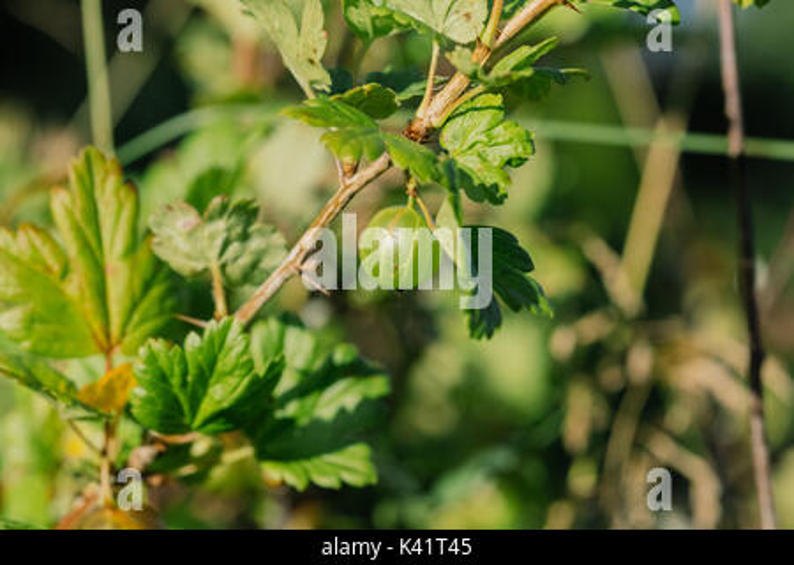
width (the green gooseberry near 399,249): 1.7 cm.
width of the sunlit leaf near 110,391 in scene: 0.8 cm.
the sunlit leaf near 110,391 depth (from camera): 26.7 cm.
